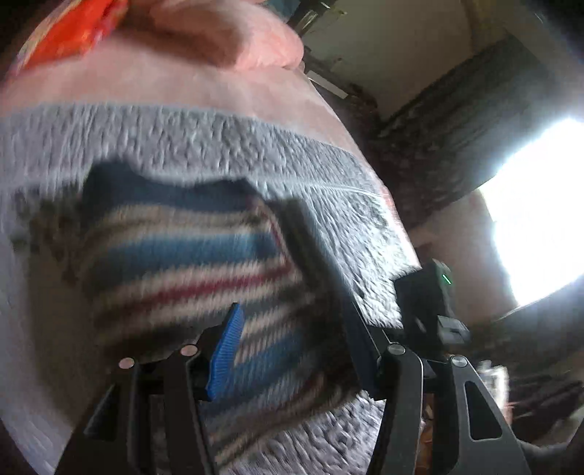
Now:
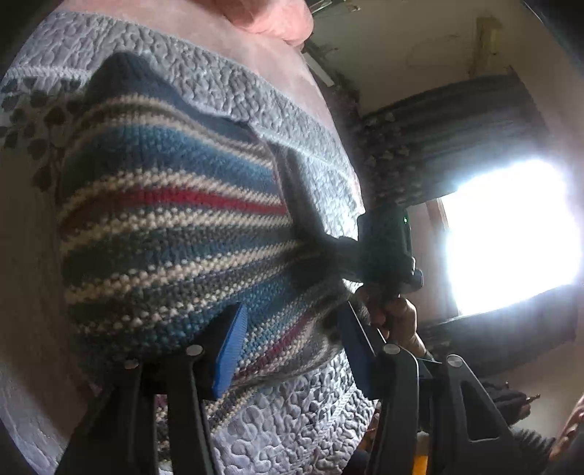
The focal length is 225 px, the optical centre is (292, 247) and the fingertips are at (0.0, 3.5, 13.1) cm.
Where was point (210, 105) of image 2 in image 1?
[206, 169]
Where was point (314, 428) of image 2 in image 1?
[343, 457]
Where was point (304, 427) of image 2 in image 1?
[331, 456]
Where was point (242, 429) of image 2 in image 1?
[262, 460]
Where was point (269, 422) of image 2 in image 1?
[292, 454]
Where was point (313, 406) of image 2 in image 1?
[341, 437]
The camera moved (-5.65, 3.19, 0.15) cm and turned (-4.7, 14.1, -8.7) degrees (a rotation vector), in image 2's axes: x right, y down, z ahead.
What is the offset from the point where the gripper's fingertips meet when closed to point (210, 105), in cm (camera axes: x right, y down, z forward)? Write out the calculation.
Match in image 1: (206, 169)
Lens distortion: too large to triangulate
Depth: about 22.7 cm
Right of the camera: about -10.2 cm
Down from the camera: about -17.7 cm
From the fingertips = (right, down, depth) - fingertips = (-10.2, -17.7, 22.7) - (0.0, 3.5, 13.1) = (-10.2, -21.2, 9.6) cm
Is that point where the fingertips would close? no
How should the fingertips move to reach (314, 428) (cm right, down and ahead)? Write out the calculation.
Match in image 1: (343, 457)
Lens distortion: significant, but it mostly cancels in the depth
With the camera's turn undone = (343, 457) rotated by (4.7, -14.1, 8.7) degrees = (257, 424)
Parallax in x = 257 - 314 = -57 px
Pixels from centre = 257 - 292 = -35 px
Depth = (focal length * move right - pixels from centre * move ahead) / parallax = (225 * (-5.65) - (-35) * 0.15) / (-57) = (-1271.25 - (-5.25)) / (-57) = -1266 / (-57) = 22.2 cm
Right of the camera: about 2.9 cm
Down from the camera: about 23.7 cm
From the fingertips = (right, down, depth) - fingertips = (2.9, 23.7, 22.2) - (0.0, 3.5, 13.1) = (2.9, 20.2, 9.1) cm
Is that point where the fingertips would close? no
